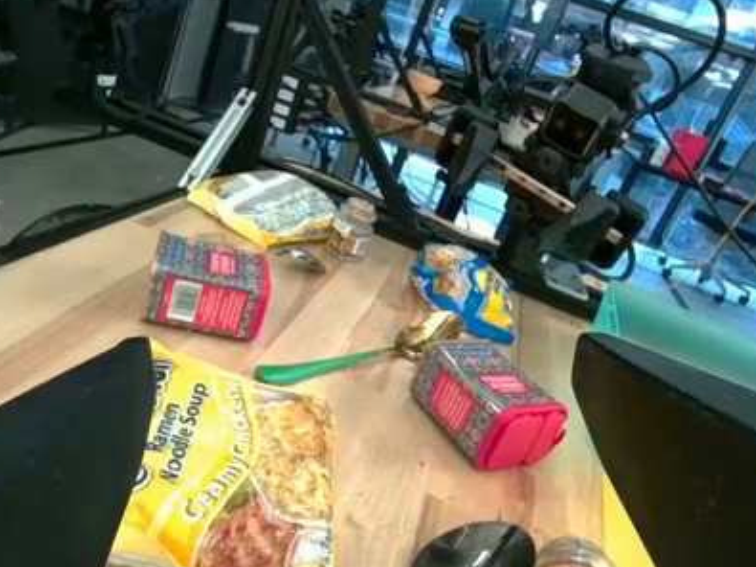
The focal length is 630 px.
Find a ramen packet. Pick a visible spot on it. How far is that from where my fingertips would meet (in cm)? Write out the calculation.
Where the fingertips would meet: pixel (380, 370), depth ≈ 10.9 cm
Ramen packet: pixel (268, 204), depth ≈ 63.1 cm
Ahead = object depth − fingertip depth = 63.1 − 10.9 = 52.2 cm
Right of the fingertips ≈ -6.2 cm
Down from the fingertips ≈ -7.9 cm
Total distance = √(ahead² + right² + down²) = √(52.2² + (-6.2)² + (-7.9)²) = 53.2 cm
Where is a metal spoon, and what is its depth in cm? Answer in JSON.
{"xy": [408, 345], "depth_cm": 49.8}
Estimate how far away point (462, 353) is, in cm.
43.0
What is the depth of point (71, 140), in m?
3.327
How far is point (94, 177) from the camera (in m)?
3.004
